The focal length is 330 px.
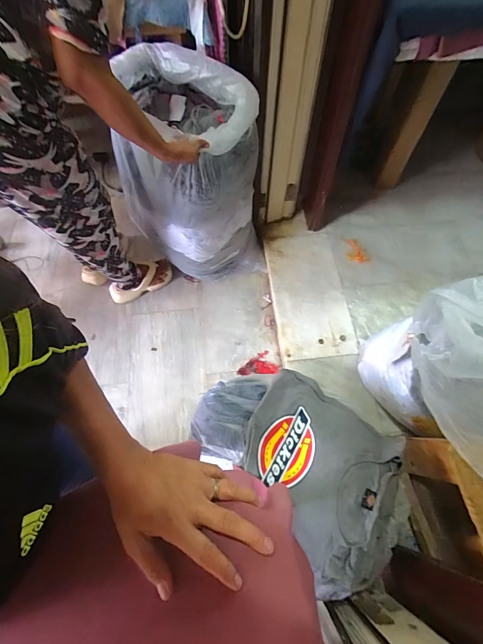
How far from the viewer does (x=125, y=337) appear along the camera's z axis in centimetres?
136.4

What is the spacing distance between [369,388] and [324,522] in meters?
0.548

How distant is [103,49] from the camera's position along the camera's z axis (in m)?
0.598

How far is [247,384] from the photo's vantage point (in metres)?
0.995

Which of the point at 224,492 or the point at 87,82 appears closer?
the point at 224,492

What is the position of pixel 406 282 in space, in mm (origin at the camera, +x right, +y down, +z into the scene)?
(685, -163, 1376)

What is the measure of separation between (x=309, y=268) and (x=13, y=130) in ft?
3.607

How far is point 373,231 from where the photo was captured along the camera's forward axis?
4.846 ft

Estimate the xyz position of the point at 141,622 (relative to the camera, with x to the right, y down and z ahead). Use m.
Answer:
(-0.098, 0.293, 0.323)

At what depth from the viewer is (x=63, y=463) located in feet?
1.313

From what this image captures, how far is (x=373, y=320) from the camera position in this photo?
1.338 meters

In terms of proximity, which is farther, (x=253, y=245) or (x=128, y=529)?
(x=253, y=245)

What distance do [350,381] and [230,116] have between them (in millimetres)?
979

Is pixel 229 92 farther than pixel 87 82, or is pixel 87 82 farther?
pixel 229 92

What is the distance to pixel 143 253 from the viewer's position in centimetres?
157.0

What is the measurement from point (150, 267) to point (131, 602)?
4.023 feet

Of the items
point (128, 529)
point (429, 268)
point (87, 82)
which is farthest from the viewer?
point (429, 268)

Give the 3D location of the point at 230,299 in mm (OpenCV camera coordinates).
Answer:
(-47, -97, 1419)

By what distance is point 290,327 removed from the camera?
52.31 inches

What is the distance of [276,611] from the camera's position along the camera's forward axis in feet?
1.018

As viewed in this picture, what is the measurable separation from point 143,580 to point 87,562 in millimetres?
67

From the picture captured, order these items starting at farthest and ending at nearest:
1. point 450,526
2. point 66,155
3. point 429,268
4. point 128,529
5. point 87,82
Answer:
1. point 429,268
2. point 450,526
3. point 66,155
4. point 87,82
5. point 128,529

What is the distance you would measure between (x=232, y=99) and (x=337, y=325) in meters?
0.863
